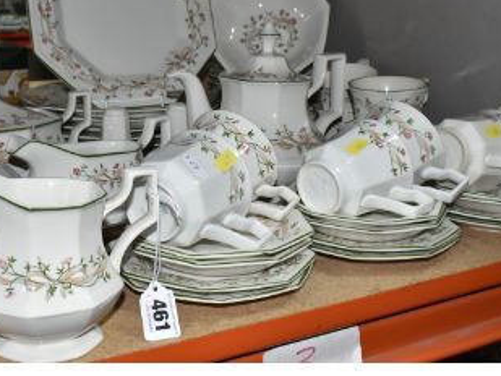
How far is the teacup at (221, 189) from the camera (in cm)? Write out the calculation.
Opposite edges: (146, 157), (262, 245)
Real size ≈ 14.7 cm
Size in pixels = √((262 − 146)² + (245 − 157)²) = 146 px
Focal length ≈ 740 px
Distance from the camera = focal length × real size ÷ size in pixels = 740 × 14.7 ÷ 146 = 74.5 cm
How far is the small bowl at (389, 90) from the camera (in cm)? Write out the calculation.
Opposite edges: (350, 100), (428, 88)
Real size ≈ 11.9 cm
Size in pixels = √((428 − 350)² + (100 − 88)²) = 79 px
Distance from the camera = focal length × real size ÷ size in pixels = 740 × 11.9 ÷ 79 = 111.5 cm
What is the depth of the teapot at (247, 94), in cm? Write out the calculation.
Opposite edges: (168, 75), (302, 163)
Real size ≈ 21.1 cm
Size in pixels = √((302 − 168)² + (163 − 75)²) = 160 px
Distance from the camera = focal length × real size ÷ size in pixels = 740 × 21.1 ÷ 160 = 97.6 cm
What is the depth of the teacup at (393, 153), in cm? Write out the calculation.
Opposite edges: (296, 178), (469, 178)
Real size ≈ 19.6 cm
Size in pixels = 469 − 296 = 173 px
Distance from the camera = focal length × real size ÷ size in pixels = 740 × 19.6 ÷ 173 = 83.8 cm
